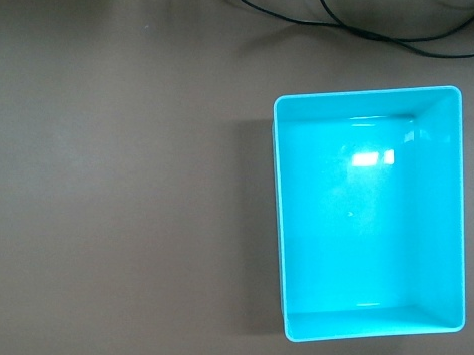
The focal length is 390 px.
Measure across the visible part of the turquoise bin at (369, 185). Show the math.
Real size ≈ 32.0 cm
Opposite edges: (365, 91), (377, 335)
Apparent size = √((377 - 365)² + (335 - 91)²) = 244 px
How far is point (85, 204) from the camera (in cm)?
60.6
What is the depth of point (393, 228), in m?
0.604
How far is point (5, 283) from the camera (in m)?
0.614
